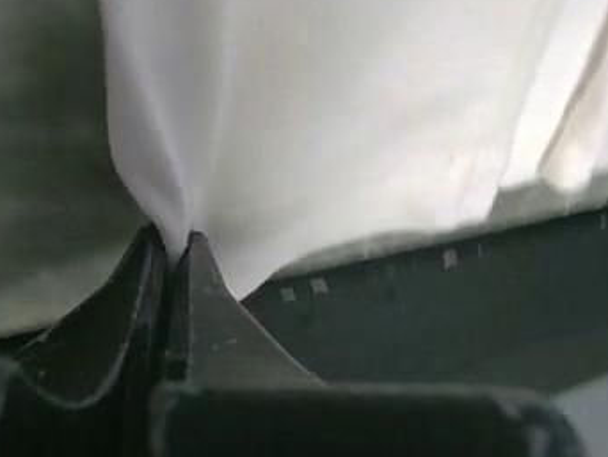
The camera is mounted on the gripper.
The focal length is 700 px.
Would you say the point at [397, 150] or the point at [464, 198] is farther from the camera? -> the point at [464, 198]
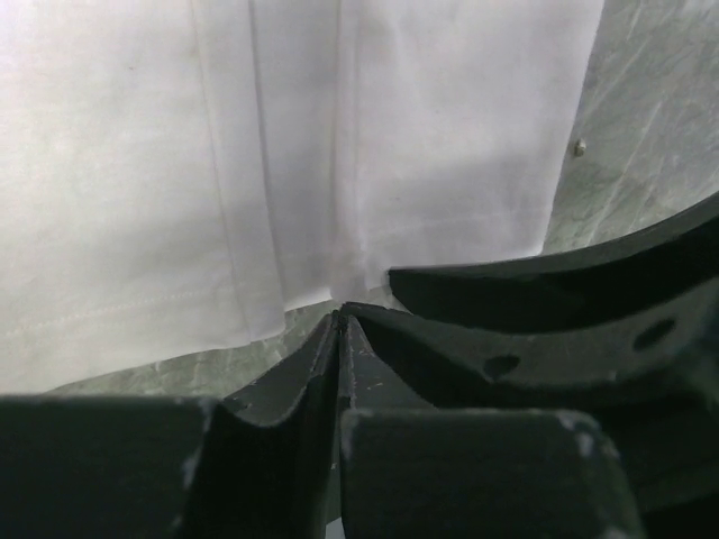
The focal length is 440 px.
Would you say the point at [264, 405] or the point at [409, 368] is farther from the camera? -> the point at [409, 368]
